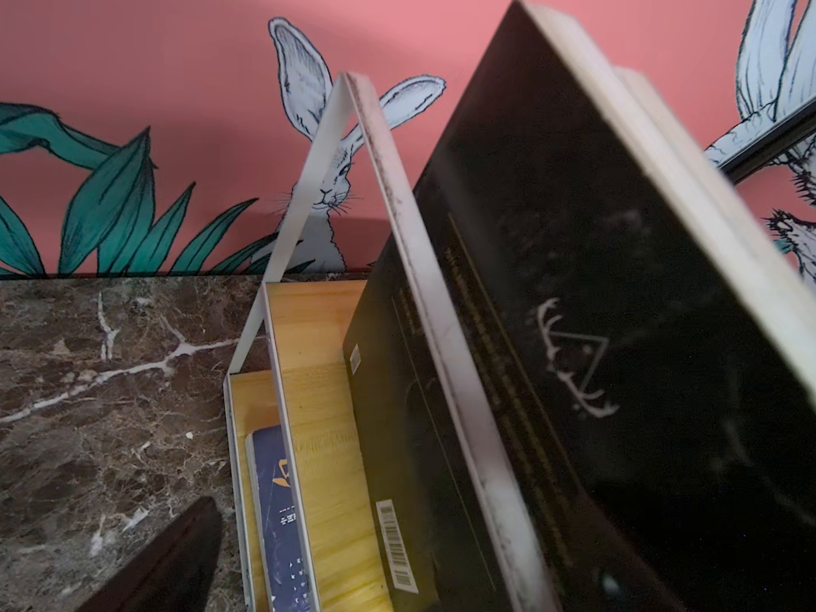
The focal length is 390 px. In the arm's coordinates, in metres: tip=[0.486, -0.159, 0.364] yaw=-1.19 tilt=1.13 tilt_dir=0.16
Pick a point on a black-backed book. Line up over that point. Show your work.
Black-backed book: pixel (599, 318)
Spot straight below the gripper: (224, 568)
Gap right in the picture ≈ 0.029 m
Gap up in the picture ≈ 0.034 m
Picture right, in the arm's axes = (cos(yaw), sin(yaw)) = (cos(-1.19), sin(-1.19)) = (0.372, -0.928)
Picture up, in the arm's axes = (-sin(yaw), cos(yaw)) = (0.928, 0.372)
Move = gap right × picture right + gap up × picture up = 0.029 × (0.372, -0.928) + 0.034 × (0.928, 0.372) = (0.042, -0.014) m
New position = tip + move = (0.486, -0.159) + (0.042, -0.014) = (0.528, -0.173) m
Distance to move = √(0.042² + (-0.014)²) = 0.044 m
Lined up already (within 0.02 m)? 0.044 ≥ 0.02, so no
